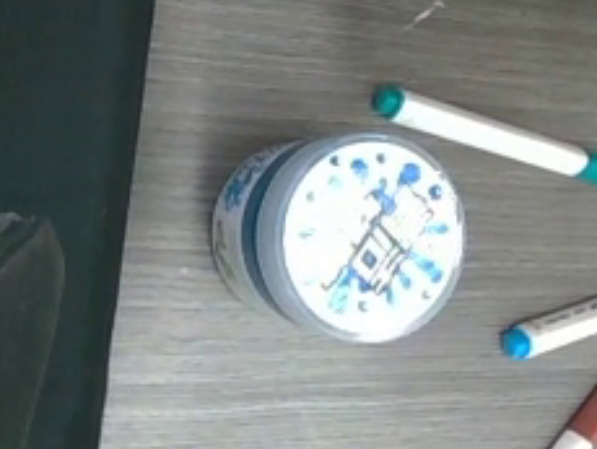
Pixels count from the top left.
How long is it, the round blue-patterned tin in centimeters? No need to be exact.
8
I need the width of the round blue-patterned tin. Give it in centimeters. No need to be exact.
6
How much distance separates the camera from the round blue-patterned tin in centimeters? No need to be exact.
30
